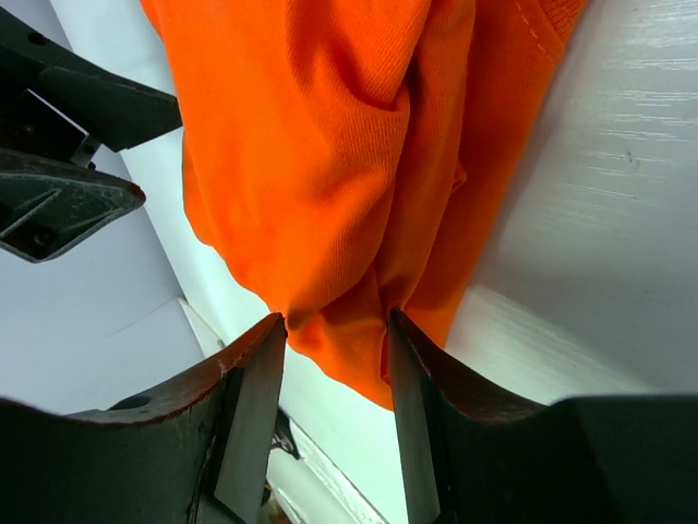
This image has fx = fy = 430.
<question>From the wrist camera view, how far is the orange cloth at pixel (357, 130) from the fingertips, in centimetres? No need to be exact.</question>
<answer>8 cm</answer>
